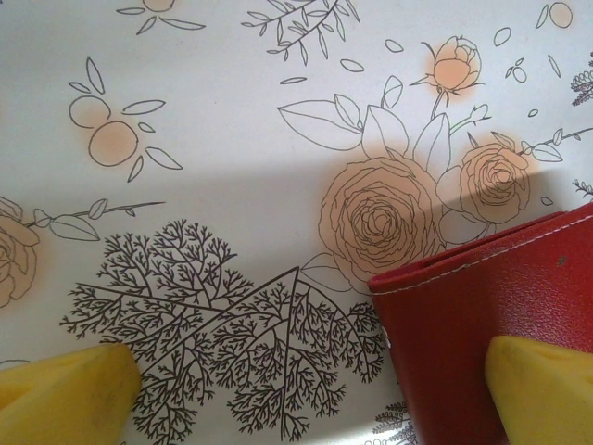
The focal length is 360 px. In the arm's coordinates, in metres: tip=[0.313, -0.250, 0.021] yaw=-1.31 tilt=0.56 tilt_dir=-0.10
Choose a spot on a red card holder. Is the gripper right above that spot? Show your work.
Red card holder: pixel (520, 282)
Spot straight below the gripper: (300, 346)
Gap right in the picture ≈ 0.056 m
Gap up in the picture ≈ 0.017 m
Picture right, in the arm's axes = (cos(yaw), sin(yaw)) = (cos(-1.31), sin(-1.31)) = (0.258, -0.966)
Picture up, in the arm's axes = (-sin(yaw), cos(yaw)) = (0.966, 0.258)
Move = gap right * picture right + gap up * picture up = 0.056 * (0.258, -0.966) + 0.017 * (0.966, 0.258) = (0.031, -0.050) m
Goal = tip + move = (0.313, -0.250) + (0.031, -0.050) = (0.344, -0.300) m
Distance to move = sqrt(0.031^2 + (-0.050)^2) = 0.059 m
Lined up (within 0.02 m)? 0.059 >= 0.02, so no
